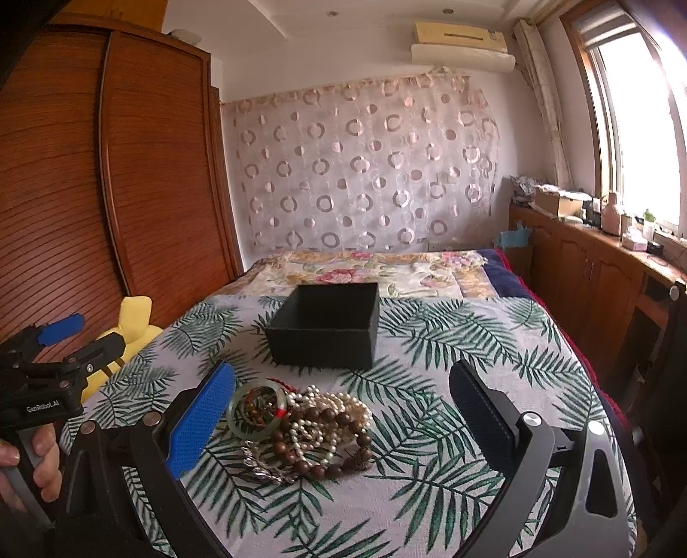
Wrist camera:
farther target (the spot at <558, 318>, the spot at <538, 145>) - the spot at <538, 145>
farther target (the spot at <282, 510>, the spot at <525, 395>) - the spot at <525, 395>
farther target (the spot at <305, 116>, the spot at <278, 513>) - the spot at <305, 116>
